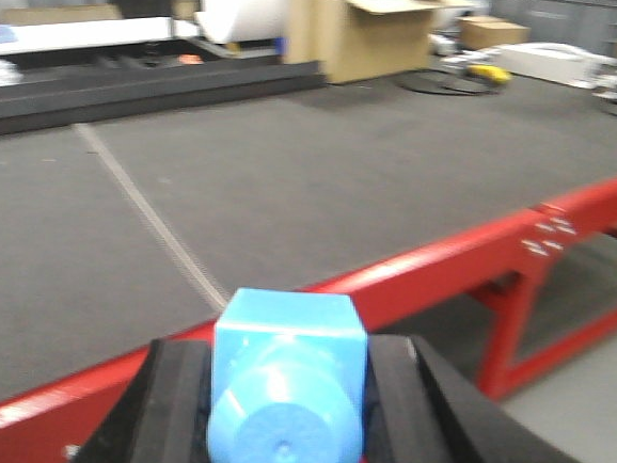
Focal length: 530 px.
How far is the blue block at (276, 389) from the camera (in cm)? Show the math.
Physical size ≈ 3.0 cm
Endpoints: (211, 386), (366, 394)
Size in pixels = √((366 - 211)² + (394 - 386)²) = 155 px
Depth = focal length × physical size / size in pixels = 530 × 3.0 / 155 = 10.3 cm
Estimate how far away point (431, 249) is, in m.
0.829
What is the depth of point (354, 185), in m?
1.028
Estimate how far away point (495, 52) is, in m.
1.773
